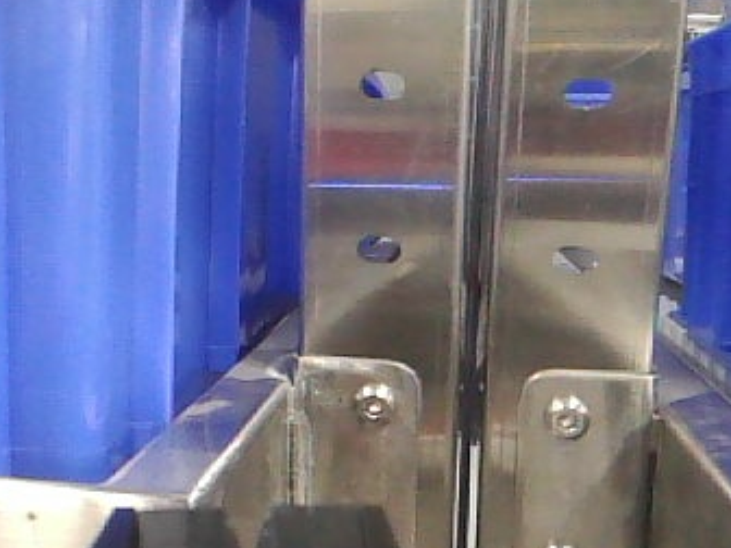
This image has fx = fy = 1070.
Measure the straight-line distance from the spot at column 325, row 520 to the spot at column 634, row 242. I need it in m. ~0.246 meters
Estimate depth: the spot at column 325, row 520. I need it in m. ~0.104 meters
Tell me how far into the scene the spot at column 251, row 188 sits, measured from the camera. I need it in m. ~0.400 meters
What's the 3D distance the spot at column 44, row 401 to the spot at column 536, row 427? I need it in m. ~0.162 meters
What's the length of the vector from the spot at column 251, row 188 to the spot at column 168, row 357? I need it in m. ~0.126 meters
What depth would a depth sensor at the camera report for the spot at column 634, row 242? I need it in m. ~0.333 meters
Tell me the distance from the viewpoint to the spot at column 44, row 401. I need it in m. ~0.257 meters
